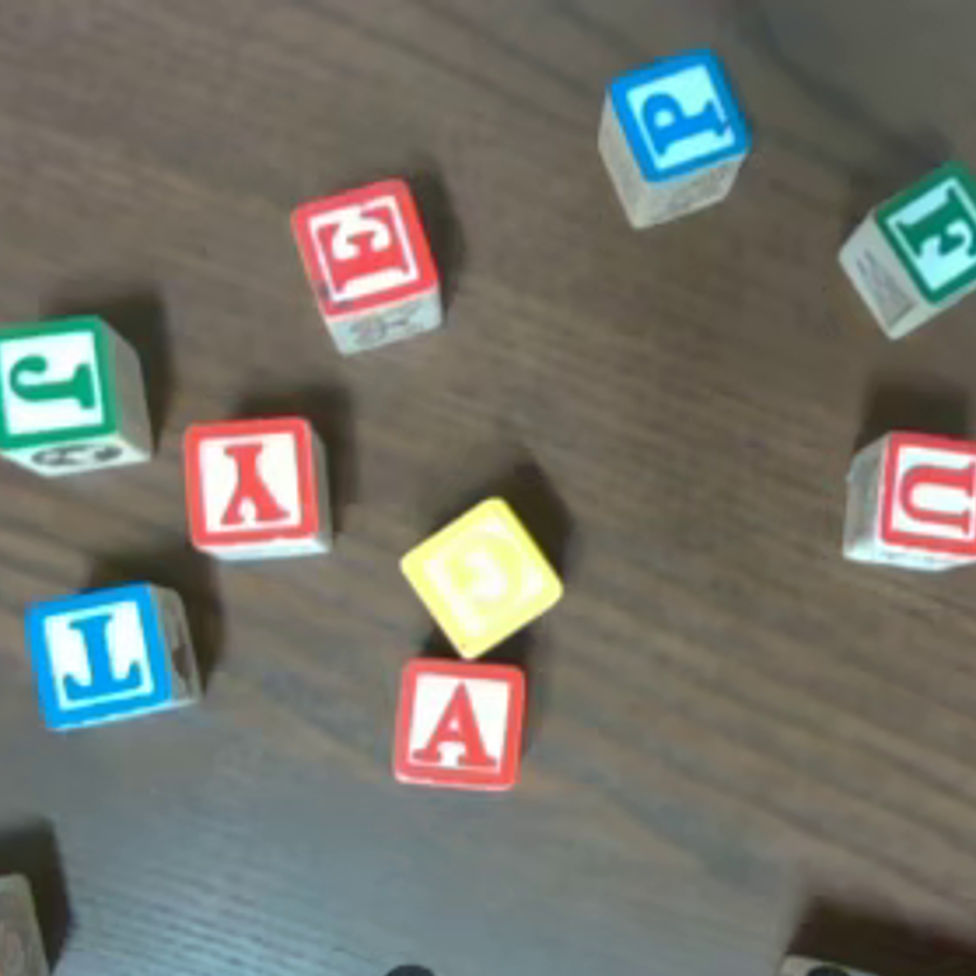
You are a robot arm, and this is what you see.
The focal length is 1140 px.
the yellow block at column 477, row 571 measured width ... 0.031 metres
